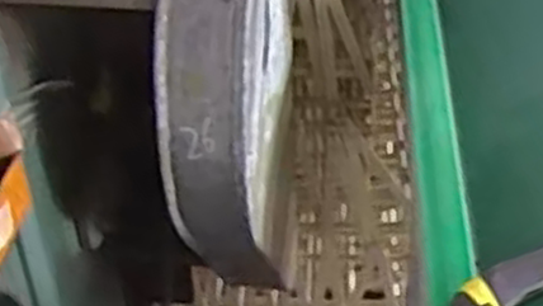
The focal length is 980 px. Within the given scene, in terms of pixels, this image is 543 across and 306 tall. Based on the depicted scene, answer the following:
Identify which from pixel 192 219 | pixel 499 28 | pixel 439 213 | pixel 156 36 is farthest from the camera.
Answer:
pixel 499 28

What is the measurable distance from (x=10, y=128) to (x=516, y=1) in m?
0.737

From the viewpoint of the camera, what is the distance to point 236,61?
74.8cm

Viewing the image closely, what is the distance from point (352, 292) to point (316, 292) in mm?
61

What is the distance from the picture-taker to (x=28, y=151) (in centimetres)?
81.2

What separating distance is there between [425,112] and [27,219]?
395mm

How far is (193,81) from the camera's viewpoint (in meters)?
0.765

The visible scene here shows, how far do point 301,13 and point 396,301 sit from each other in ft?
1.970

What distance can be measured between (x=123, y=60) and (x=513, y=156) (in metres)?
0.399

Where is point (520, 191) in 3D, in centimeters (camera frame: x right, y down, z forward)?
(24.1, 3.7, 95.8)

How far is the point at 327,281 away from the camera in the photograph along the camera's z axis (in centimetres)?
161.5

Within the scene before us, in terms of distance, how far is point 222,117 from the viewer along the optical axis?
77.6 cm

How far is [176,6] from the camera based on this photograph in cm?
76.8

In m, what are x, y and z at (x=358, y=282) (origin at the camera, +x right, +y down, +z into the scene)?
(0.141, 0.210, 1.604)

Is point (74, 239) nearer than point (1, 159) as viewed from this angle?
No

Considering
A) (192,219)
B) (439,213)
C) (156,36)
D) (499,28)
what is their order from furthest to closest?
1. (499,28)
2. (439,213)
3. (192,219)
4. (156,36)

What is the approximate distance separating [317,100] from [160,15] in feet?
2.155

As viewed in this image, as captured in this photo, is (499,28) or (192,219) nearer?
(192,219)

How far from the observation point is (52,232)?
3.019ft

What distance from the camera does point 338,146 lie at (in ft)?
4.684

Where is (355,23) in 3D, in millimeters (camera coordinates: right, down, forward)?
(116, -178, 1354)

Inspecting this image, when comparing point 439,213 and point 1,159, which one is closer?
point 1,159

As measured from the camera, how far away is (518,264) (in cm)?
81.4
